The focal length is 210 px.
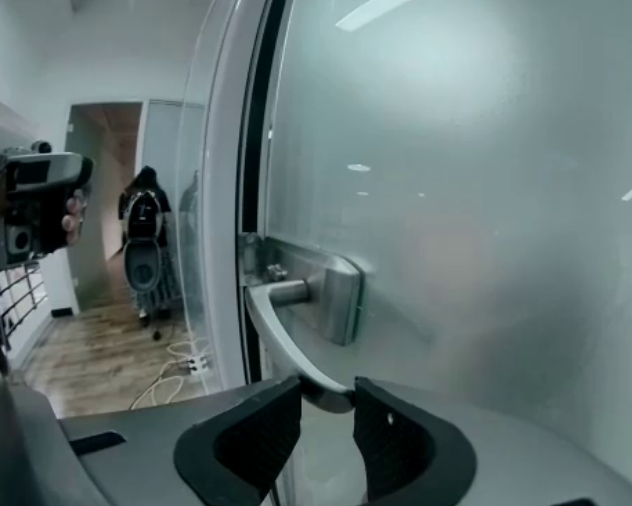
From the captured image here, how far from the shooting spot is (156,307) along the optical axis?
152.5 cm

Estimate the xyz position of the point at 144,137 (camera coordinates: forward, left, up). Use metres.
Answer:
(1.663, 1.719, 1.209)

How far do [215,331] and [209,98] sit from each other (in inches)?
12.08

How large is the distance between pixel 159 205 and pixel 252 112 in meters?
1.689

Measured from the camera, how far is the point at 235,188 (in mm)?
245

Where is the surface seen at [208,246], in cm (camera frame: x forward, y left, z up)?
(24.8, 13.5, 1.0)

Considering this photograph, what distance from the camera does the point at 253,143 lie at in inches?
9.55

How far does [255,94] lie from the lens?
229 mm

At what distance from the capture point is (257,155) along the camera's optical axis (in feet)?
0.811

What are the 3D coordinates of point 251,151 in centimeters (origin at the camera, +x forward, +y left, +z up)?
(24.4, 8.0, 12.6)

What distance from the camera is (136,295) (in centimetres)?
143.2

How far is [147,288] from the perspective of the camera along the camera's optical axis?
1.402 m

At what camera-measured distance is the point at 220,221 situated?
0.248 metres

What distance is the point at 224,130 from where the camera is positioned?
0.758ft
